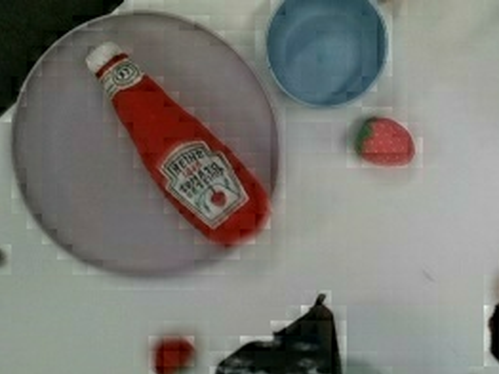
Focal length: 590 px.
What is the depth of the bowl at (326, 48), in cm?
54.0
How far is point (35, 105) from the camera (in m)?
0.521
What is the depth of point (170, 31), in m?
0.522
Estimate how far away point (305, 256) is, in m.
0.555
